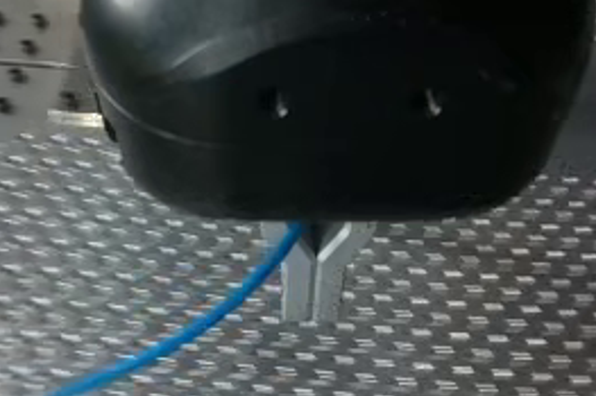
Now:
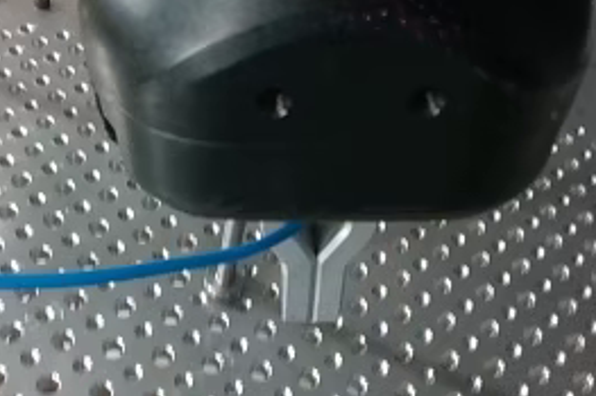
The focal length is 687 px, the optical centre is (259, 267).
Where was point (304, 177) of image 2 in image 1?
on the gripper
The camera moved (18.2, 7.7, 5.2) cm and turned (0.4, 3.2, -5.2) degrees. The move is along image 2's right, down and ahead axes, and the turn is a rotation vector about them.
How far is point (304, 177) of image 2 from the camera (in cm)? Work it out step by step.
Match in image 1: it moves with the camera, so can't triangulate
Depth ~ 8.6 cm
